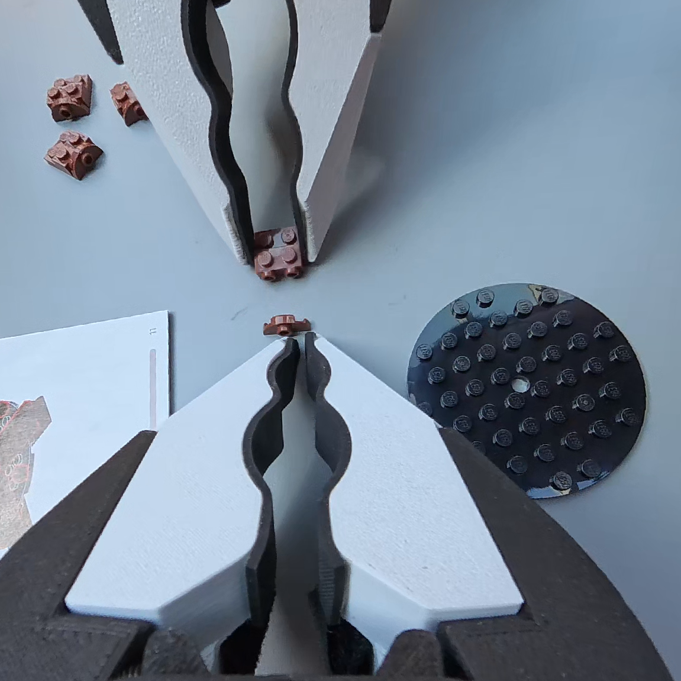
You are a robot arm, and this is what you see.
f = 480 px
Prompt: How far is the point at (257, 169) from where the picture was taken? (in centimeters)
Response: 18.3 cm.

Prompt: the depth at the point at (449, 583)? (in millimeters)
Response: 65 mm.

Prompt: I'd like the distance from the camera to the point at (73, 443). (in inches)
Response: 5.9 in.

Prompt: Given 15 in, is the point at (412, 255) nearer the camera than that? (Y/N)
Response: Y.

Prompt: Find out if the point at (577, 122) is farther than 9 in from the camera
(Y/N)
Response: N.

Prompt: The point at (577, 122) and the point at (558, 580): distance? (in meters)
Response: 0.159 m.

